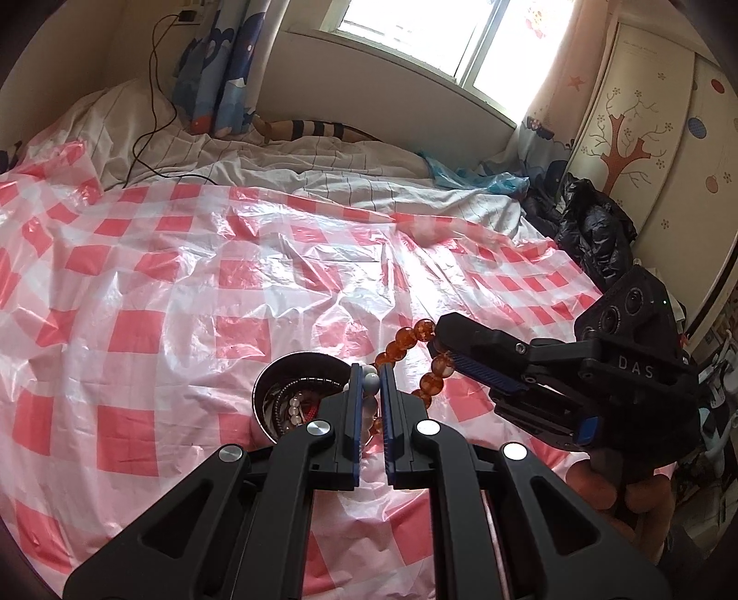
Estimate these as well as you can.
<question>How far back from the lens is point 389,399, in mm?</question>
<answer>95 millimetres.</answer>
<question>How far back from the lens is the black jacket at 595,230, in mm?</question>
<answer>719 millimetres.</answer>
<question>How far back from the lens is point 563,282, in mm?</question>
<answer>651 millimetres.</answer>
